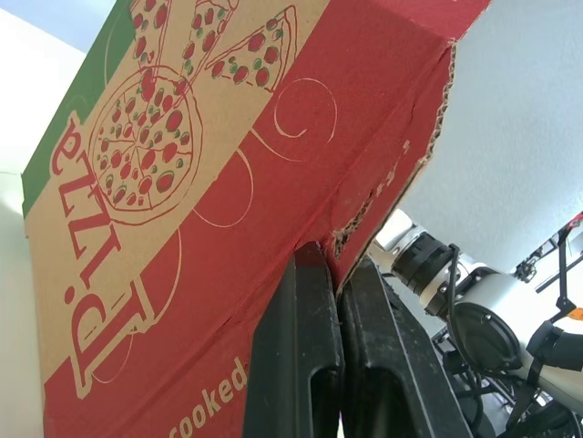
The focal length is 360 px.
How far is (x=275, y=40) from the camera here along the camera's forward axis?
0.414 ft

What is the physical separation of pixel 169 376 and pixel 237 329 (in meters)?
0.037

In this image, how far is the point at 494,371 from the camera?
0.294m

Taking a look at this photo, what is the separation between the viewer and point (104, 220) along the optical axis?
7.04 inches

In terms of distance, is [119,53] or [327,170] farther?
[119,53]

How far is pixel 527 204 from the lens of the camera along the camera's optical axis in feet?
2.159

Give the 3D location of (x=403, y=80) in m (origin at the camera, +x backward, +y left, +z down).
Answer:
(-0.089, -0.028, -0.034)

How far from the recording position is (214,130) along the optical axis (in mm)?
138

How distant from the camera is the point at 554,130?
641 mm

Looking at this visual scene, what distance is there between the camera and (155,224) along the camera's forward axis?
0.494 feet

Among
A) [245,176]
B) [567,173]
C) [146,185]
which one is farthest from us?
[567,173]

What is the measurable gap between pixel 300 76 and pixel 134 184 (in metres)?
0.097

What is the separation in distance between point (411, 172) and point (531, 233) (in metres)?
0.713

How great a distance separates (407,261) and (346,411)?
11.35 inches

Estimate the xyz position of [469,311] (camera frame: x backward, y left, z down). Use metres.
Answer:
(-0.298, -0.148, 0.077)

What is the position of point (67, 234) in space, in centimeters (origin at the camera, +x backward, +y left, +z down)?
(-20.4, 12.8, 0.8)

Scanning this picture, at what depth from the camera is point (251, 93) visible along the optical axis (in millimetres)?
129

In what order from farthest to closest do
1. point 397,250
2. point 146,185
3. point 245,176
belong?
point 397,250 → point 146,185 → point 245,176

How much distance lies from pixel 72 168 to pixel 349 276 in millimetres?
204

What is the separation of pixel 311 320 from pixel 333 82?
0.073 meters

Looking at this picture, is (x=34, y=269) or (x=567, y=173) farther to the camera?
(x=567, y=173)

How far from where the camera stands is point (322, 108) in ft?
0.354
